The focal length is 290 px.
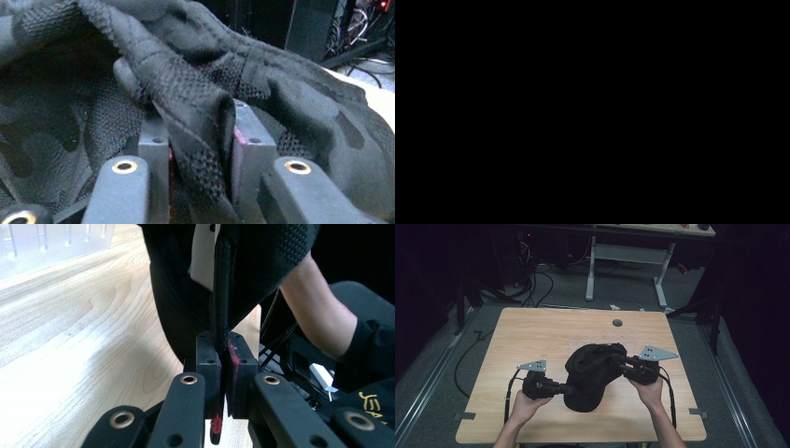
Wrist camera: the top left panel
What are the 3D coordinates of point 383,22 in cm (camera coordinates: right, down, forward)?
(104.9, -50.9, 175.4)

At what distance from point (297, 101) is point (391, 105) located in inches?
14.82

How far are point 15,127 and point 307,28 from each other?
1.490m

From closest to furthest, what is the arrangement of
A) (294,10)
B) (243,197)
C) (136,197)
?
(136,197) → (243,197) → (294,10)

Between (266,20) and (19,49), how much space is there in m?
1.549

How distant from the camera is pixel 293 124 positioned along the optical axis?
0.136 m

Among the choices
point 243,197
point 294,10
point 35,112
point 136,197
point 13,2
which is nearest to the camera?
point 136,197

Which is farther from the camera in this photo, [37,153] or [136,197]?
[37,153]

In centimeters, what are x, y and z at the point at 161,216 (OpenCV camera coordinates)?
(-1.0, 3.0, 8.3)

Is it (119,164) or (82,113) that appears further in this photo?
(82,113)

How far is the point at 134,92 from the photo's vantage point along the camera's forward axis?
0.313ft

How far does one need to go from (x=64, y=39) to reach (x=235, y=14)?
54.90 inches

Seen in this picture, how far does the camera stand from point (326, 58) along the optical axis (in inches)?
64.20

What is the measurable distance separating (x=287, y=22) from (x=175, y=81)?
1505mm

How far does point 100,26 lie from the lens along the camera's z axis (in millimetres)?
103

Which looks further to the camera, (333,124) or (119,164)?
(333,124)

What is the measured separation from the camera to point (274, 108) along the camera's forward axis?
14.5 centimetres

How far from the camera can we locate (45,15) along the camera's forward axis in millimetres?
107

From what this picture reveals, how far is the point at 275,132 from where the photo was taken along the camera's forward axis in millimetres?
134

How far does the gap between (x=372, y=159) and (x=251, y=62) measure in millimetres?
75

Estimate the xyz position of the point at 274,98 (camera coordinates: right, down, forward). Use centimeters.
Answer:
(3.7, -0.7, 14.7)

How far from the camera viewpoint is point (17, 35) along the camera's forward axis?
10.8cm

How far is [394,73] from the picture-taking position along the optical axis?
1.740 meters
